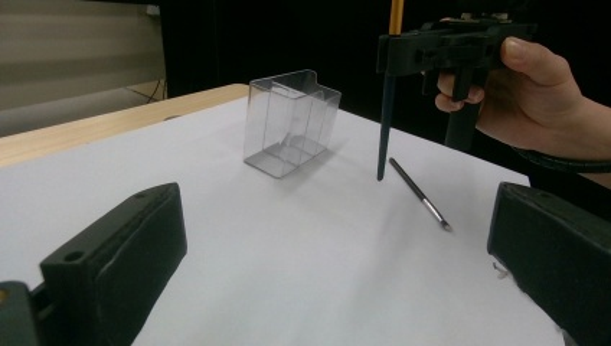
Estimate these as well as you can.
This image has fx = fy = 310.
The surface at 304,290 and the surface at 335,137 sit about 30cm from each other.
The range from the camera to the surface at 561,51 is 71cm.
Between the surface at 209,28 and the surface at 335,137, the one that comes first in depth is the surface at 335,137.
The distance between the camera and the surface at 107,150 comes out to 35cm.
